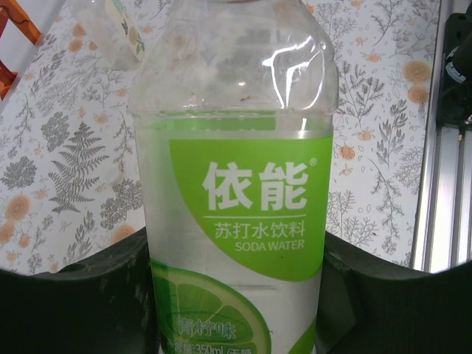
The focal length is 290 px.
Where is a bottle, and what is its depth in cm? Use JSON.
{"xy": [233, 103], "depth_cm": 6.7}
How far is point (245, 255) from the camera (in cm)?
7.3
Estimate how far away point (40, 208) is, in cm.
45.3
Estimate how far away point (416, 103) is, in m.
0.424
